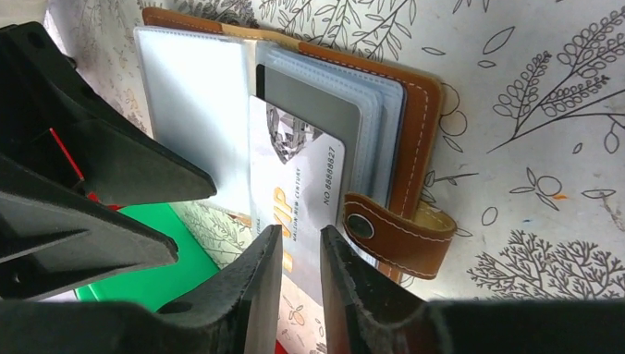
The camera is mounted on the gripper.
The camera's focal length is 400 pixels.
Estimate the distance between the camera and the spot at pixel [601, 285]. Around 10.4 centimeters
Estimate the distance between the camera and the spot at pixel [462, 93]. Around 11.4 centimeters
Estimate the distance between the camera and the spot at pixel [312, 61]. Around 14.0 centimeters
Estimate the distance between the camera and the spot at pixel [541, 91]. Around 9.9 centimeters
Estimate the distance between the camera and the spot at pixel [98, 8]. Around 28.8 centimeters
